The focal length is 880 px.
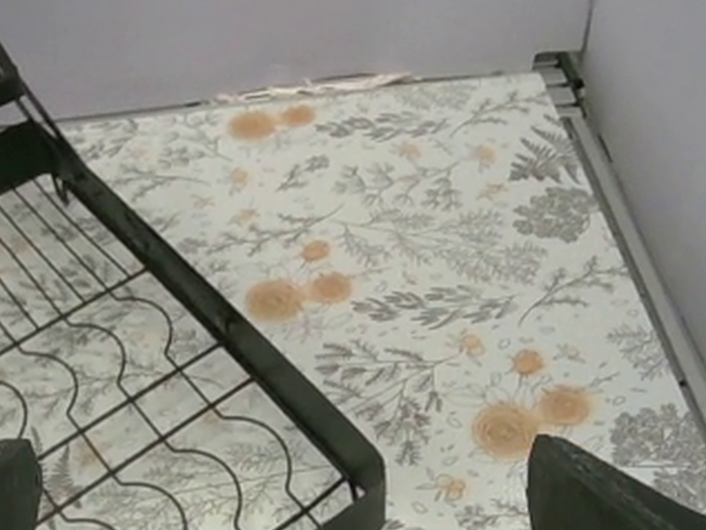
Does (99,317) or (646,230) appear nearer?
(99,317)

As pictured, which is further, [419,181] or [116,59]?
[116,59]

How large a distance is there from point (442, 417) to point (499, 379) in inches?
1.84

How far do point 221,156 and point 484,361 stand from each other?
0.287 metres

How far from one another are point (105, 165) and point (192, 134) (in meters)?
0.077

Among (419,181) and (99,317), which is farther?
(419,181)

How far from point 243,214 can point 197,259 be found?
5.5cm

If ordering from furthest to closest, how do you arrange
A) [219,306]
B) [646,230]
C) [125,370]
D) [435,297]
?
[646,230] → [435,297] → [125,370] → [219,306]

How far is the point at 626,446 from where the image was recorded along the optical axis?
0.514 metres

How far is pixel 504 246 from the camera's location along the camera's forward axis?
63.3 centimetres

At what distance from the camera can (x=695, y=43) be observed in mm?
585

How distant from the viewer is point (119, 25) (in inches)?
29.18

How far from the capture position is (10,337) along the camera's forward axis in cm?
58.4

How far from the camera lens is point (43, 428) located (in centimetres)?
53.0

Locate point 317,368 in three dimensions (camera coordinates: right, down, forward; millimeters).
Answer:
(-23, 67, 560)

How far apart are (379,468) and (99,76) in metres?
0.493

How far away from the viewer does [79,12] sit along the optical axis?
0.727m

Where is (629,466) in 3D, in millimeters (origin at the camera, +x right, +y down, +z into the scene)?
(158, 116, 505)

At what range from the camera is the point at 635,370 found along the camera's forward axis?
55.4 cm

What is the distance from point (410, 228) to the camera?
64.9 centimetres

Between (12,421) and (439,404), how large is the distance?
0.269 m

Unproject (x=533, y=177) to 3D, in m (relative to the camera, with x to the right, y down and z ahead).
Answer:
(0.136, -0.065, 0.685)

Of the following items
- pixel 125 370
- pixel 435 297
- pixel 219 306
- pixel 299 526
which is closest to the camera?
pixel 299 526
